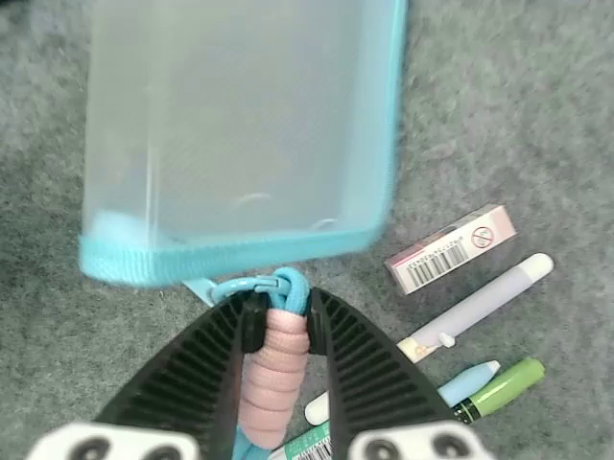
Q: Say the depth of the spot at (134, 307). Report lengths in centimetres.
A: I'd estimate 20.1 centimetres.
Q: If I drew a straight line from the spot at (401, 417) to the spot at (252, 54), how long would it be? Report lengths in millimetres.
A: Approximately 165 millimetres.
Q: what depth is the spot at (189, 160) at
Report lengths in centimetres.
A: Around 18.3 centimetres.
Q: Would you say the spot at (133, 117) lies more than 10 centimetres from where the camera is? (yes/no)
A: yes
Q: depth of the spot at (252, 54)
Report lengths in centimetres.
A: That's 19.4 centimetres.
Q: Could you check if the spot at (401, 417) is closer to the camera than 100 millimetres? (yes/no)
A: yes
